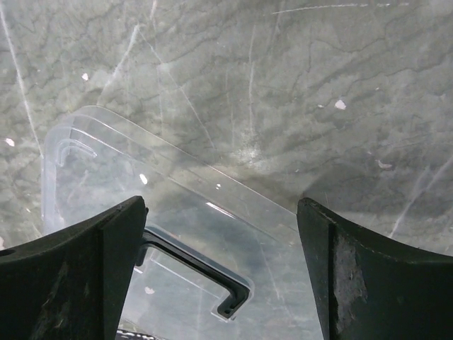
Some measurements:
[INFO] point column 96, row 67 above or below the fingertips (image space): Above.
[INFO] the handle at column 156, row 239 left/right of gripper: Left.
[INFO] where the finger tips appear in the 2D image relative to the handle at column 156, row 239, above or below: Above.
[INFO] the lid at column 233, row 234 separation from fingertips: 4cm.
